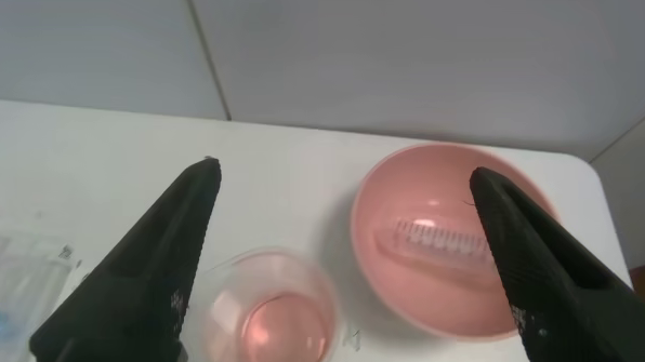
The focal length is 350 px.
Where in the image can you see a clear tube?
(437, 242)

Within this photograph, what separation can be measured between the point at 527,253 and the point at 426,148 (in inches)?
8.14

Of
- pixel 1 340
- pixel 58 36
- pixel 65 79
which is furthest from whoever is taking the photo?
pixel 65 79

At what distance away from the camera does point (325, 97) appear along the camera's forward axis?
13.57 inches

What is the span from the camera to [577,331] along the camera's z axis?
72mm

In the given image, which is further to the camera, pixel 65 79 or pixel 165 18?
pixel 65 79

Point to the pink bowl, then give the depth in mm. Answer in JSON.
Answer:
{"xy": [406, 289], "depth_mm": 290}

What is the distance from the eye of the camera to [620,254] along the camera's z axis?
318 millimetres

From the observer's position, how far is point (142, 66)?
1.098 ft

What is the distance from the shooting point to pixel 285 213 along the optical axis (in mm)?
335

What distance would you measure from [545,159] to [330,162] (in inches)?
8.88

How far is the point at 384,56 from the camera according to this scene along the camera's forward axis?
0.971 ft

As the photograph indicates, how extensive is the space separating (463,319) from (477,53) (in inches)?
8.26

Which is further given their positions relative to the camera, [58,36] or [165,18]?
[58,36]

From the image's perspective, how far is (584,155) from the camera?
385 millimetres

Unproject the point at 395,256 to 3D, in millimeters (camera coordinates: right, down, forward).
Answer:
(62, 64, 298)

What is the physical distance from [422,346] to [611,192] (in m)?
0.356

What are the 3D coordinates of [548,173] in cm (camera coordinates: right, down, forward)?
(23.0, -0.8, 36.1)

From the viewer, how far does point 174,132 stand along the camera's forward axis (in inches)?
15.03
